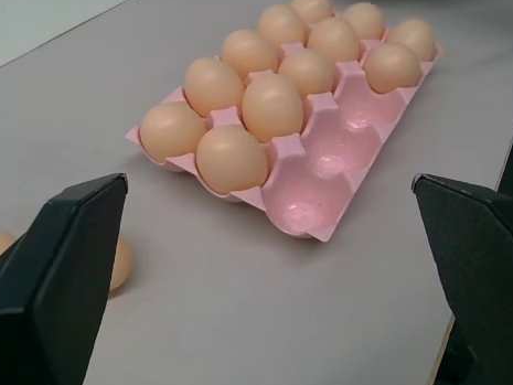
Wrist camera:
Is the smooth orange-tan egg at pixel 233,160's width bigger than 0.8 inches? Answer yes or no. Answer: yes
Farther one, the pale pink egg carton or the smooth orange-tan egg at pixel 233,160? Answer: The pale pink egg carton, I'd say.
